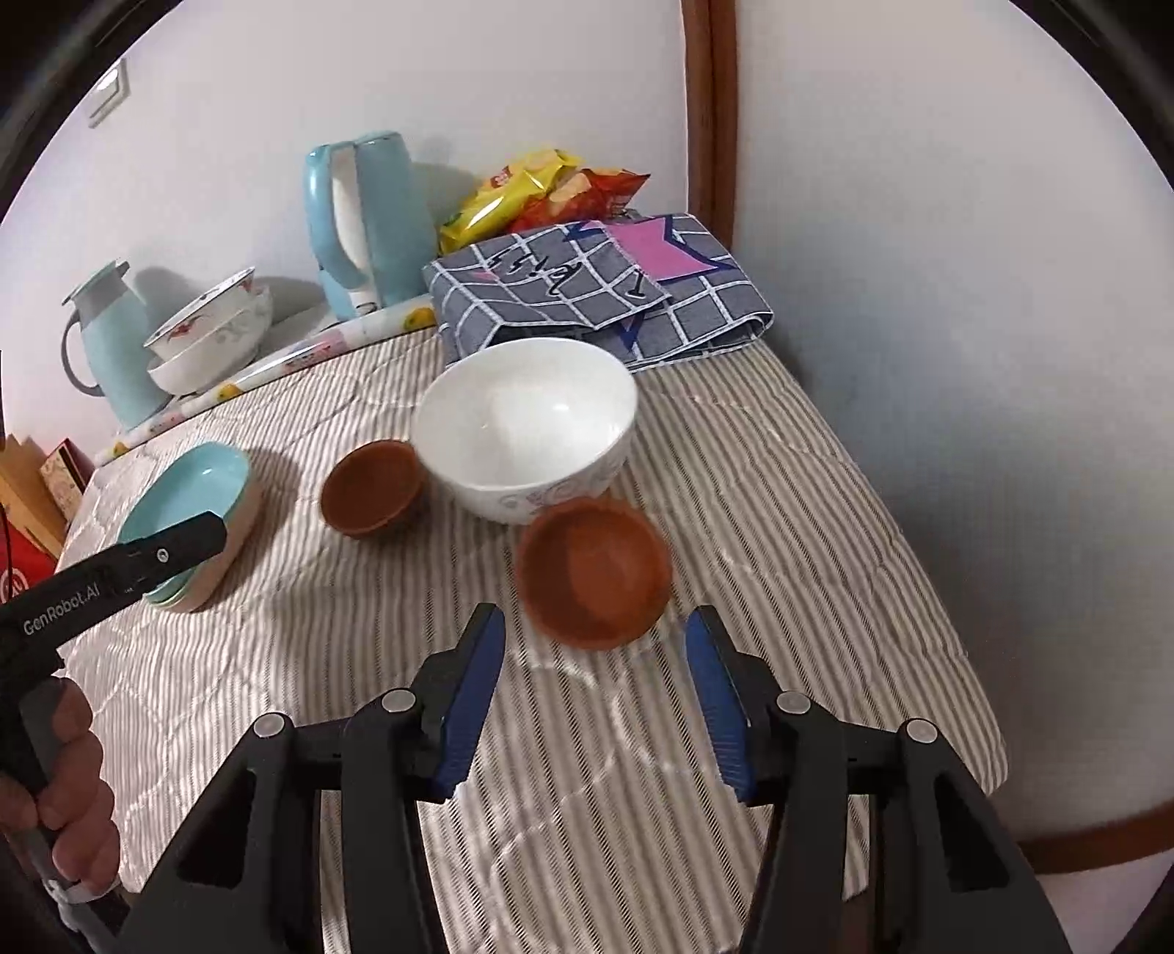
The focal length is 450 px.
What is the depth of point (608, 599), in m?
0.209
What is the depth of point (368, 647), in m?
0.212
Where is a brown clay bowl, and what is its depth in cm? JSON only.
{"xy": [373, 488], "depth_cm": 26.4}
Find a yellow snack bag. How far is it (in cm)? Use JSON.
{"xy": [486, 213], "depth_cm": 41.2}
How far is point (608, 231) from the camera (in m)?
0.356
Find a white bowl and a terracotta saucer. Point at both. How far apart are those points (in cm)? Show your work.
White bowl: pixel (523, 428), depth: about 27.4 cm
Terracotta saucer: pixel (593, 561), depth: about 21.8 cm
Gap in the image plane: about 8.5 cm
Depth gap = 27.4 - 21.8 = 5.6 cm
Distance = sqrt(gap in the image plane^2 + depth gap^2) = sqrt(8.5^2 + 5.6^2) = 10.2 cm
